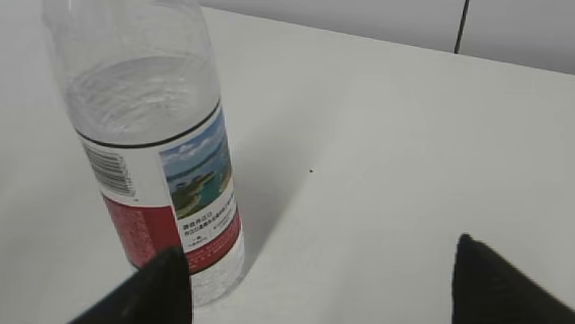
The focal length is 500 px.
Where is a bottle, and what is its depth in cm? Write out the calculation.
Location: (151, 127)
Edge pixels: (78, 134), (219, 107)
Apparent size = sqrt((219 - 78)^2 + (134 - 107)^2) = 144 px
Real size ≈ 6.0 cm
Depth = focal length * real size / apparent size = 500 * 6.0 / 144 = 20.8 cm
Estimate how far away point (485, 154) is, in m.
0.41
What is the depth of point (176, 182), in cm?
22.9
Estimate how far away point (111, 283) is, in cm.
31.2
